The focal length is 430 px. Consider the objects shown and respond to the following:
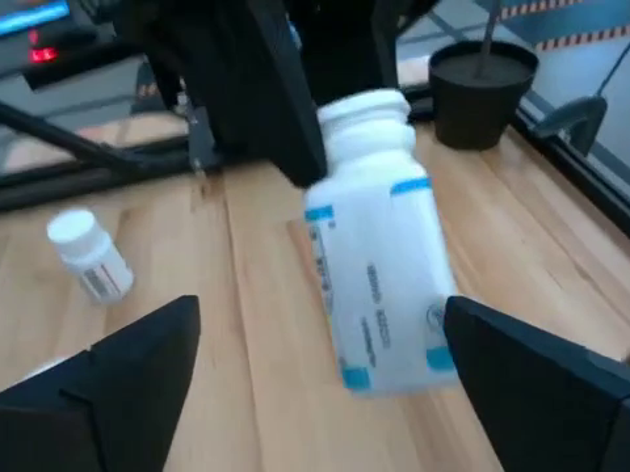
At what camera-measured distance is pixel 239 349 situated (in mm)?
385

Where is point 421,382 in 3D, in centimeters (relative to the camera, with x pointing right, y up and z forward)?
(2.9, -4.0, 11.7)

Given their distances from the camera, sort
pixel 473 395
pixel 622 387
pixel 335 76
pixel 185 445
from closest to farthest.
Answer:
pixel 622 387 < pixel 473 395 < pixel 335 76 < pixel 185 445

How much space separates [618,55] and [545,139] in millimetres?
2368

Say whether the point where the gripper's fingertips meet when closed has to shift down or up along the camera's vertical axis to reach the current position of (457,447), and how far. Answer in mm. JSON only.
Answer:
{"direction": "down", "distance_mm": 136}

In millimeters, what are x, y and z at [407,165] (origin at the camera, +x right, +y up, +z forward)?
(25, 19, 119)

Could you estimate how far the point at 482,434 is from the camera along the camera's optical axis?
32.3 centimetres

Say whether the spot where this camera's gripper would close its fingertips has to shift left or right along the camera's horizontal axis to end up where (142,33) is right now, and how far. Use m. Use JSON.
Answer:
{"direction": "left", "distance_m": 0.056}

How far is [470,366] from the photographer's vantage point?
0.097 meters

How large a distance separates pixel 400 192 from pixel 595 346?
0.338 m

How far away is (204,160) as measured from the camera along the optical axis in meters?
0.553

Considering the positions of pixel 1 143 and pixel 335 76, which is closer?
pixel 335 76

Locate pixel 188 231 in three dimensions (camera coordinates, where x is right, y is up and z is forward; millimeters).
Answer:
(-149, 5, 494)

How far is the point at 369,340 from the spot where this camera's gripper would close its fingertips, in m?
0.019

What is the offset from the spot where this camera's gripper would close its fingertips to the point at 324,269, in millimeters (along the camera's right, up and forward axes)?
(0, 10, 13)

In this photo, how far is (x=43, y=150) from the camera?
2.045 ft

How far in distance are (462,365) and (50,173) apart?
2.030 feet

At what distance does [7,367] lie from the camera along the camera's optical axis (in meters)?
0.387

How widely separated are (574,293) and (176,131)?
0.537 meters

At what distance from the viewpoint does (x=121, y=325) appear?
41.1 centimetres

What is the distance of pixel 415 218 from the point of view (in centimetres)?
11.7

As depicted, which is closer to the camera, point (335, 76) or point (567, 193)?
point (335, 76)

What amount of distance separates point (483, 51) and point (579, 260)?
0.874 ft

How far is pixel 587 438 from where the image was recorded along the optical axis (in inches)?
2.62

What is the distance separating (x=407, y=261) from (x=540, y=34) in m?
2.948

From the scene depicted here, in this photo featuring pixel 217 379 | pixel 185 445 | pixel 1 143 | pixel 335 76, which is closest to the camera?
pixel 335 76
